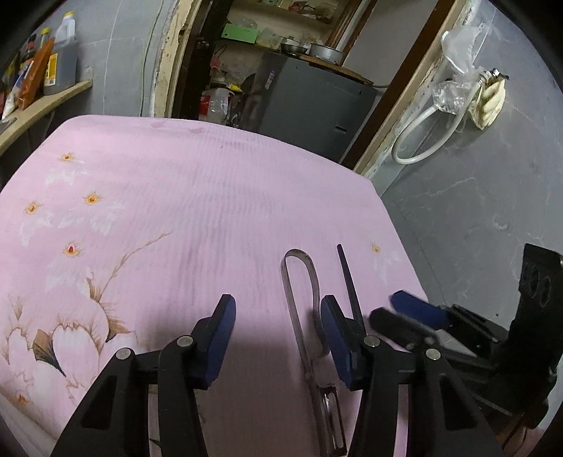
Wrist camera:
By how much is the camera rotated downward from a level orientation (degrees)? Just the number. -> 45
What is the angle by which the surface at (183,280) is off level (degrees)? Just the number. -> 0
